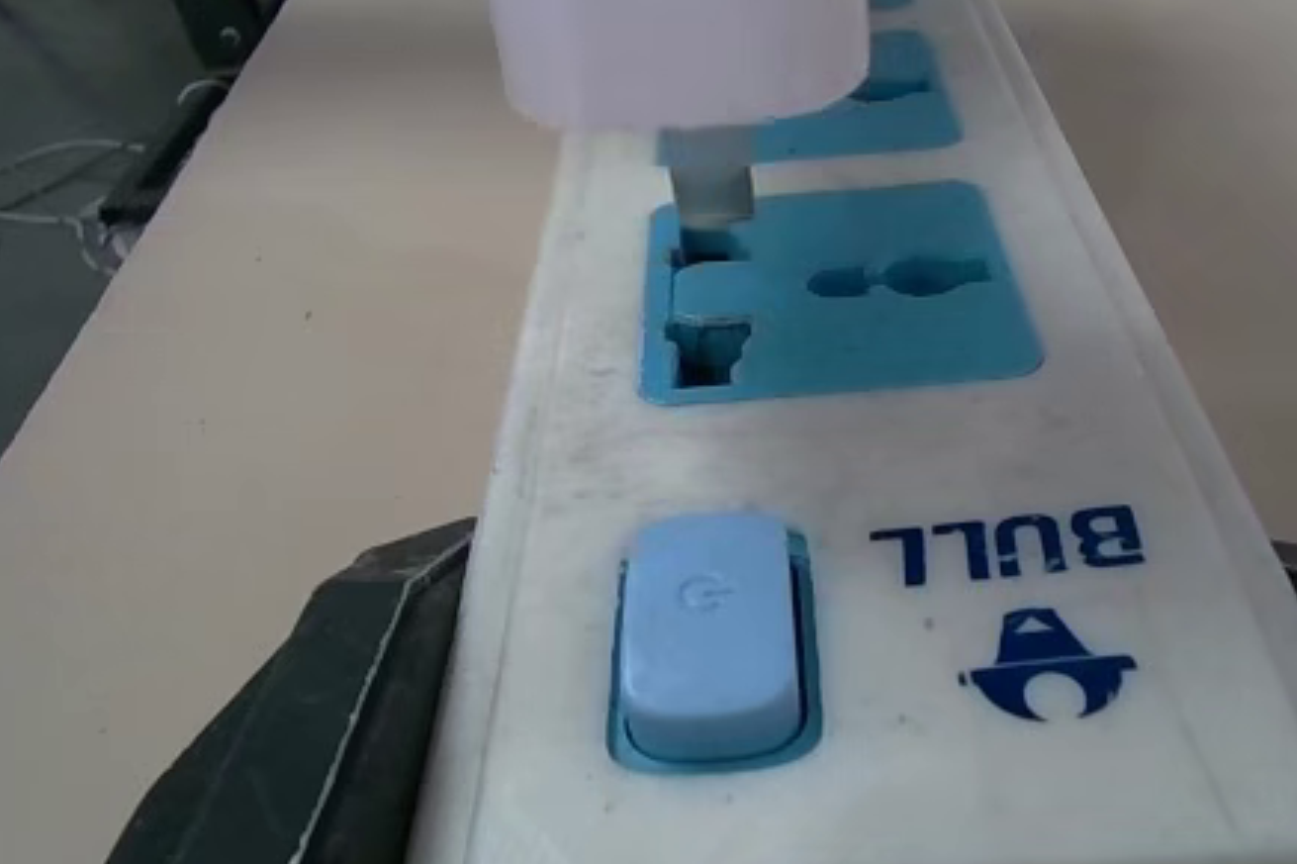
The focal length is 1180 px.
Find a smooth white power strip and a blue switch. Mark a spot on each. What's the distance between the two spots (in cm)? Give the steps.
Smooth white power strip: pixel (1081, 764), depth ≈ 6.4 cm
Blue switch: pixel (704, 651), depth ≈ 6.9 cm
Difference in the image plane ≈ 2.2 cm
Depth difference = 6.9 - 6.4 = 0.5 cm
Straight-line distance = sqrt(difference in the image plane^2 + depth difference^2) = sqrt(2.2^2 + 0.5^2) = 2.3 cm
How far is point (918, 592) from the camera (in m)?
0.074
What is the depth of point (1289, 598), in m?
0.071
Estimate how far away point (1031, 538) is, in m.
0.076
